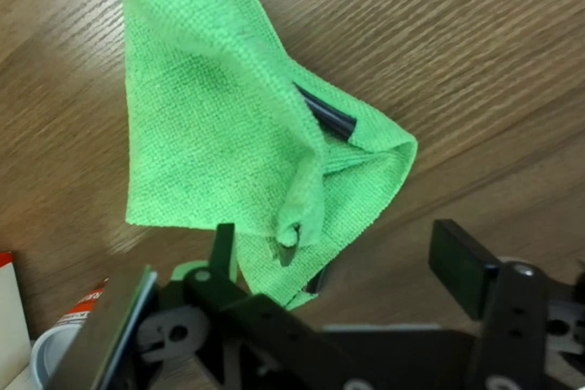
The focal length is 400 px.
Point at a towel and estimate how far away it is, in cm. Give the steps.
Pixel: (205, 130)
Opposite edges: (124, 56), (354, 240)
Size in the image = sqrt((354 - 124)**2 + (240 - 56)**2) = 295 px
True size ~ 15.5 cm
Depth = focal length * true size / size in the image = 400 * 15.5 / 295 = 21.0 cm
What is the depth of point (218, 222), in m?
0.226
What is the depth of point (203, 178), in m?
0.221
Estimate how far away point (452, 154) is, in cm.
21.4
